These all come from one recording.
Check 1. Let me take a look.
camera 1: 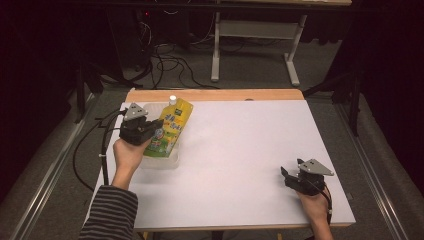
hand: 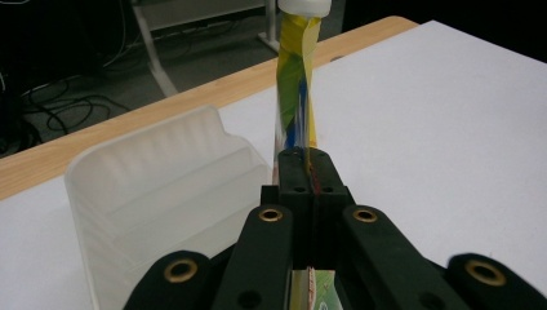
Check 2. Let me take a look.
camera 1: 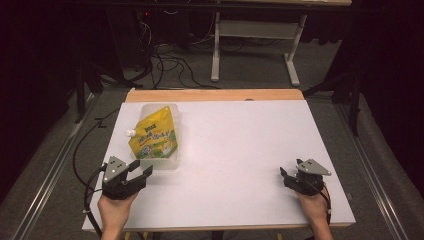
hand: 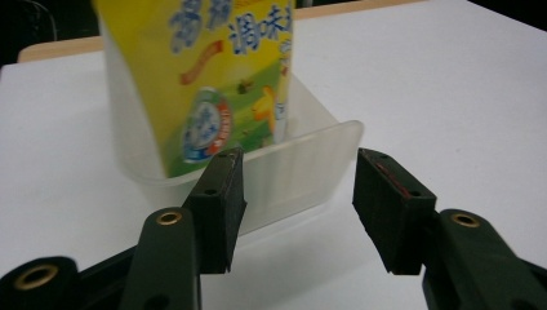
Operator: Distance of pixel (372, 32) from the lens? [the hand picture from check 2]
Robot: 448 mm
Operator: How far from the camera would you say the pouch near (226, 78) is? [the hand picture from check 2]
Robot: 156 mm
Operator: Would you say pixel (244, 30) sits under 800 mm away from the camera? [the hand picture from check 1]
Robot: No
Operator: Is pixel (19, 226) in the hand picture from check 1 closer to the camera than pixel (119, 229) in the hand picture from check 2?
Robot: No
